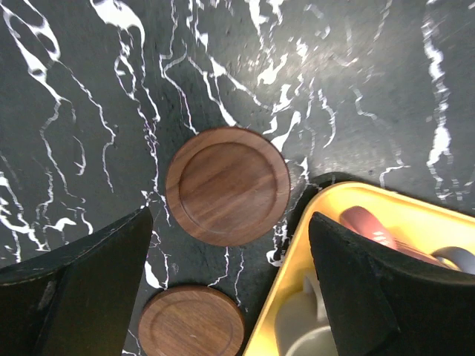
Which half of the photo would you search to find the part of the yellow tray at [424, 225], right or left?
(1) right
(2) left
1
Within the frame, could more equal-width items be lined up side by side to the right of the yellow tray at [424, 225] than to its left?
(1) yes
(2) no
2
